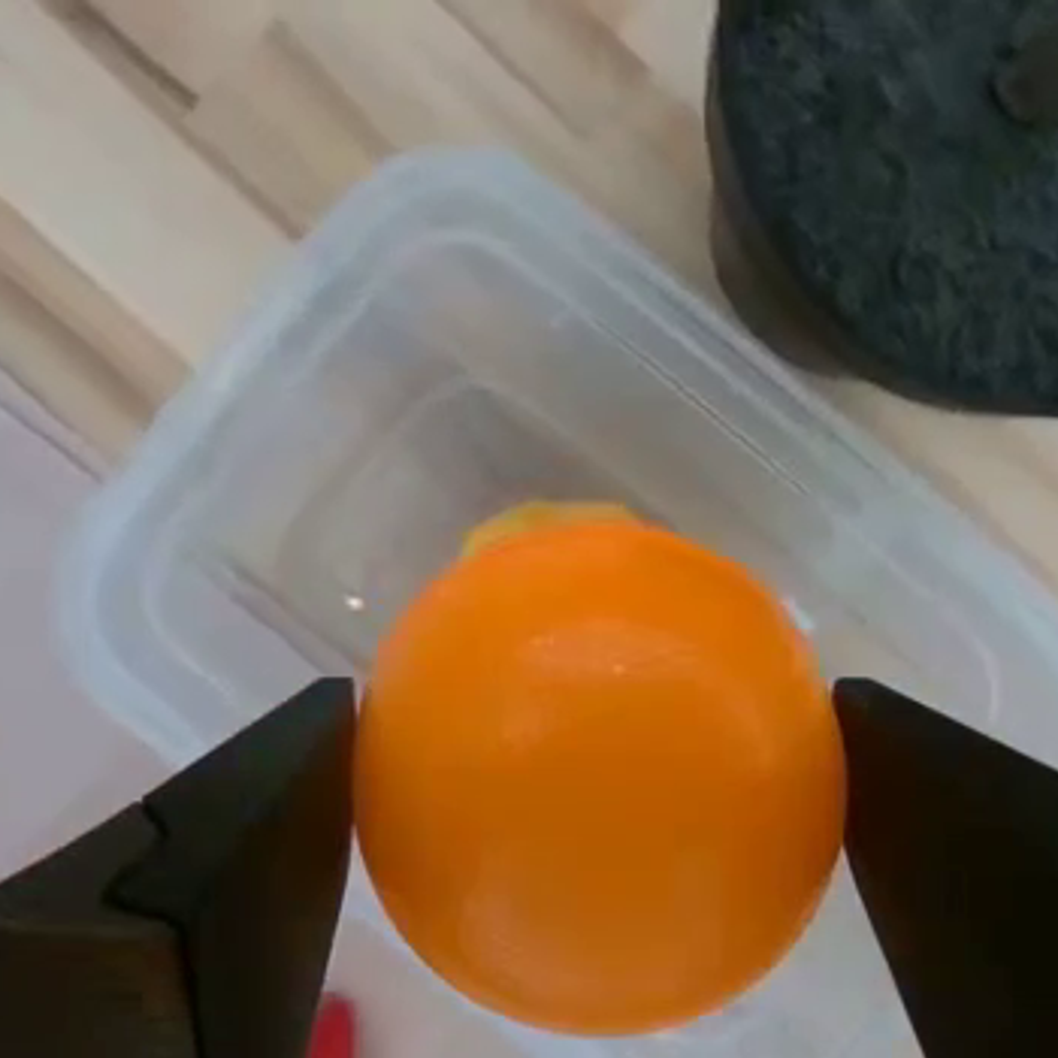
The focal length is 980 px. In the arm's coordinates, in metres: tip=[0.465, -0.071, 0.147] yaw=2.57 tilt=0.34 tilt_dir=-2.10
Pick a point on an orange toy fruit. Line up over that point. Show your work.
Orange toy fruit: pixel (593, 766)
Spot straight below the gripper: (616, 718)
Gap right in the picture ≈ -0.004 m
Gap up in the picture ≈ 0.000 m
Picture right, in the arm's axes = (cos(yaw), sin(yaw)) = (cos(2.57), sin(2.57)) = (-0.841, 0.541)
Picture up, in the arm's axes = (-sin(yaw), cos(yaw)) = (-0.541, -0.841)
Move = gap right * picture right + gap up * picture up = -0.004 * (-0.841, 0.541) + 0.000 * (-0.541, -0.841) = (0.003, -0.002) m
Target = tip + move = (0.465, -0.071) + (0.003, -0.002) = (0.468, -0.073) m
Distance to move = sqrt(0.003^2 + (-0.002)^2) = 0.004 m
Lined up to begin with (within 0.02 m)? 0.004 < 0.02, so yes
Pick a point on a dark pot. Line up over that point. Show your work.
Dark pot: pixel (1047, 182)
Spot straight below the gripper: (616, 718)
Gap right in the picture ≈ 0.086 m
Gap up in the picture ≈ 0.086 m
Picture right, in the arm's axes = (cos(yaw), sin(yaw)) = (cos(2.57), sin(2.57)) = (-0.841, 0.541)
Picture up, in the arm's axes = (-sin(yaw), cos(yaw)) = (-0.541, -0.841)
Move = gap right * picture right + gap up * picture up = 0.086 * (-0.841, 0.541) + 0.086 * (-0.541, -0.841) = (-0.119, -0.026) m
Target = tip + move = (0.465, -0.071) + (-0.119, -0.026) = (0.346, -0.097) m
Distance to move = sqrt((-0.119)^2 + (-0.026)^2) = 0.122 m
Lined up to begin with (within 0.02 m)? 0.122 >= 0.02, so no
